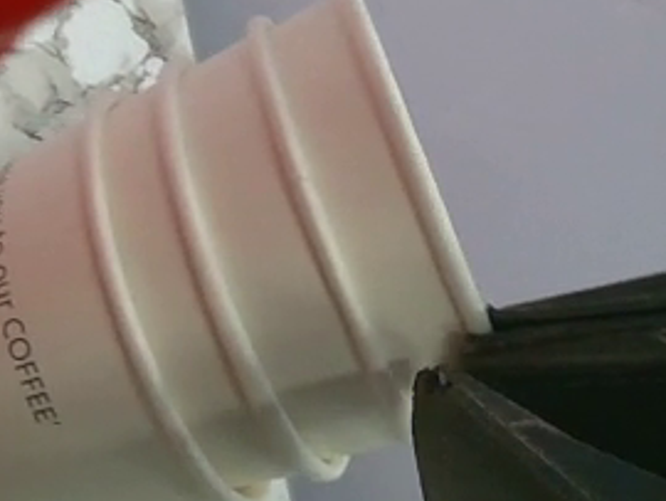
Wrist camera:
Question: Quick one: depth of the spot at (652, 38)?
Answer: 45.2 cm

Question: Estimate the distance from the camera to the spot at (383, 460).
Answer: 53.4 cm

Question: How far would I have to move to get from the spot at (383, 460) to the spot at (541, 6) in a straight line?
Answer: 24.6 cm

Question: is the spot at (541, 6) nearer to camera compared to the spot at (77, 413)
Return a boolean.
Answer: false

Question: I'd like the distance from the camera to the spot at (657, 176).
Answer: 46.1 cm

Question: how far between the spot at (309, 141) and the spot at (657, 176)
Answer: 34.4 cm

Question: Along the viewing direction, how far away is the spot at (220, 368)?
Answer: 15.4 cm

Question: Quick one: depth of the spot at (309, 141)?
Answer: 15.1 cm

